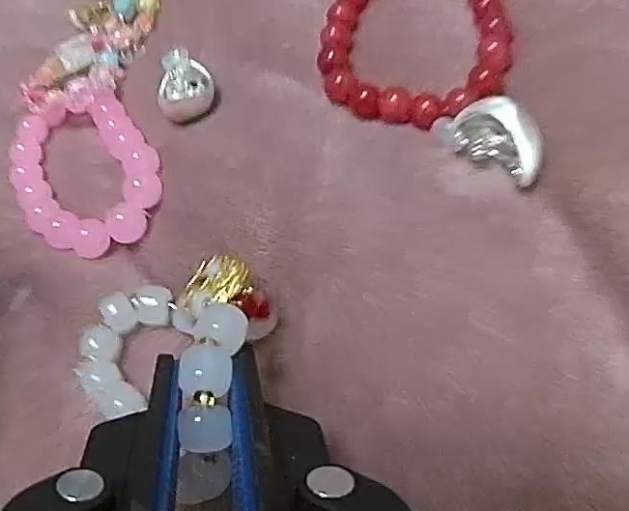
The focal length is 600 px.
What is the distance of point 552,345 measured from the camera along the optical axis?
0.368 ft

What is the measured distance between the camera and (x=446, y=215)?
0.443 feet

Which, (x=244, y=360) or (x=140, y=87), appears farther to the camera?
(x=140, y=87)

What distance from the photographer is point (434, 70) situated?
161mm

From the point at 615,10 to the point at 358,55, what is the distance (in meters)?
0.081

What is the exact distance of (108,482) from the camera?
7.4 cm

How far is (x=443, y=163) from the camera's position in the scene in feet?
0.472

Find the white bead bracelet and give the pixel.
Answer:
(126,349)

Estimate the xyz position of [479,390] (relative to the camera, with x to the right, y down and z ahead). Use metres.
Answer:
(0.033, 0.026, 0.112)

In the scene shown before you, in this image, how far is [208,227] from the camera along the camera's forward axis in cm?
15.3

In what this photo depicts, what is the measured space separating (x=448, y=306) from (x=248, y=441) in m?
0.054

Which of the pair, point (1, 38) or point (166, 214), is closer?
point (166, 214)

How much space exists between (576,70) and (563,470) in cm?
10.0

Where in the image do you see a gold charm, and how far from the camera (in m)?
(222,276), 0.135 m

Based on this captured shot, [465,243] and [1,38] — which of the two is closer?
[465,243]

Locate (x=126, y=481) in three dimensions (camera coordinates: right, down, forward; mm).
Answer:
(-26, 33, 79)

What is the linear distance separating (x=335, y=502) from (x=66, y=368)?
91 mm

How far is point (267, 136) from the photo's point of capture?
0.543 ft

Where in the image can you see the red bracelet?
[411,40]

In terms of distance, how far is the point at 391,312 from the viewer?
0.126 metres
